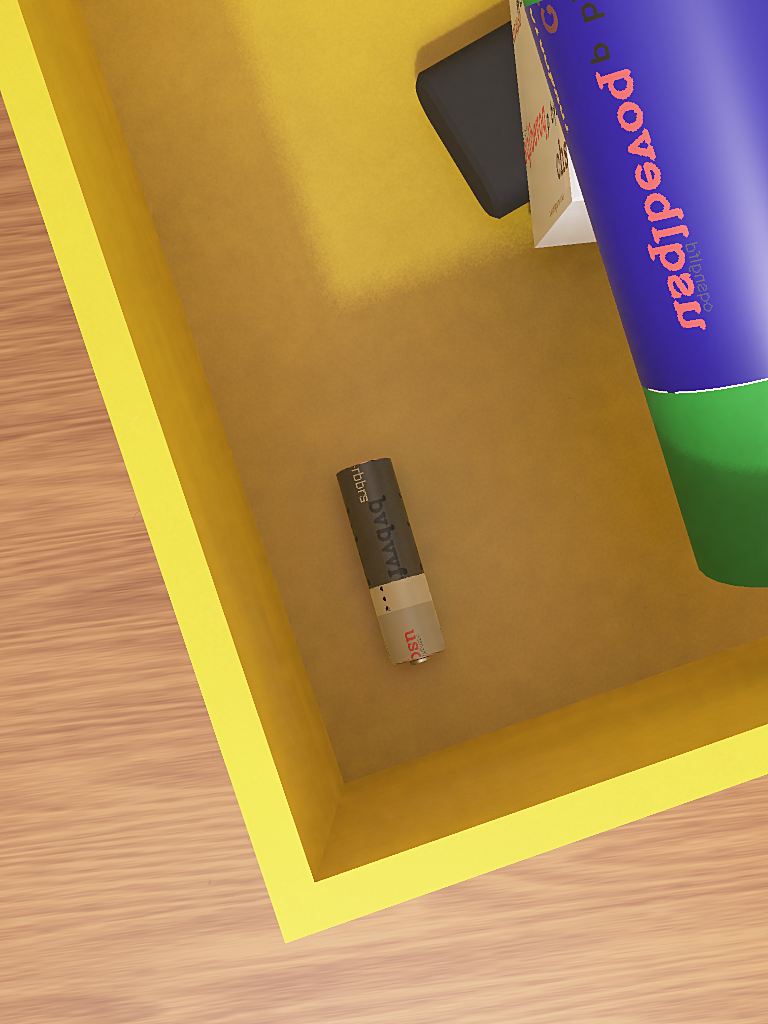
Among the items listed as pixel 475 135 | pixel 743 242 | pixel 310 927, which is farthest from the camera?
pixel 475 135

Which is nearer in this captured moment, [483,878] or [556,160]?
[556,160]

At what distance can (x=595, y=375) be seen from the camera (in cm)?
41.0

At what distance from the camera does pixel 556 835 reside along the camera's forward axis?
236mm

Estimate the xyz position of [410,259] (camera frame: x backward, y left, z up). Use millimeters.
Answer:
(-412, -7, 65)

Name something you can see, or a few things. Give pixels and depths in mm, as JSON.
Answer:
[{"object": "battery", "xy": [391, 561], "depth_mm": 392}]

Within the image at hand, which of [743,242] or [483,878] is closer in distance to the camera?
[743,242]

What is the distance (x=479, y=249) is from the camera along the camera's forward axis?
0.413 metres

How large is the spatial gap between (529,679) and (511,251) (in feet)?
0.360

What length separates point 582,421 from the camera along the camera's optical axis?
40.9cm

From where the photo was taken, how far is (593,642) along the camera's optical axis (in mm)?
404

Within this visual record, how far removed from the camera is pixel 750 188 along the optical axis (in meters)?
0.276

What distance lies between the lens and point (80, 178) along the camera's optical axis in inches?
9.80

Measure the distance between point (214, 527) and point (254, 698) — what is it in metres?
0.044

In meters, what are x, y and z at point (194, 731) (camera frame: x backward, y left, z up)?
(-0.406, 0.048, -0.056)

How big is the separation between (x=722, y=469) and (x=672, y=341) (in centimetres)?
2.6

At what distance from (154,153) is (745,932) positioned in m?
0.249

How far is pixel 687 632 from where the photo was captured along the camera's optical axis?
1.327ft
